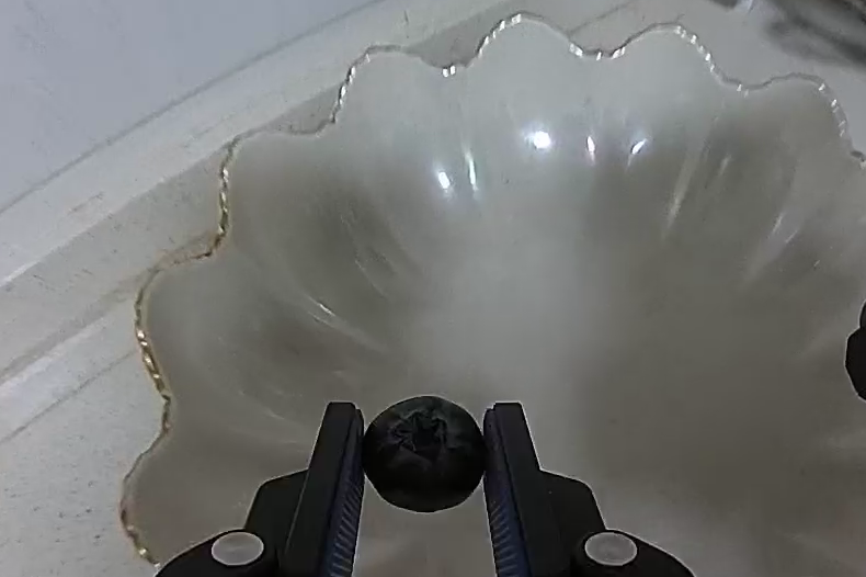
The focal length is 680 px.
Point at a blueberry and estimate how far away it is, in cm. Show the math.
Position in the image: (420, 448)
Edge pixels: (423, 396), (423, 511)
Apparent size = 511 - 396 = 115 px
Real size ≈ 2.1 cm
Depth = focal length · real size / apparent size = 680 · 2.1 / 115 = 12.4 cm
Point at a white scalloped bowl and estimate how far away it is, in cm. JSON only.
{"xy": [646, 250], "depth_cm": 26.0}
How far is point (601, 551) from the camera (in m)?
0.075
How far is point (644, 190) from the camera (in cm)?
26.4
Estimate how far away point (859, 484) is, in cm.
19.2
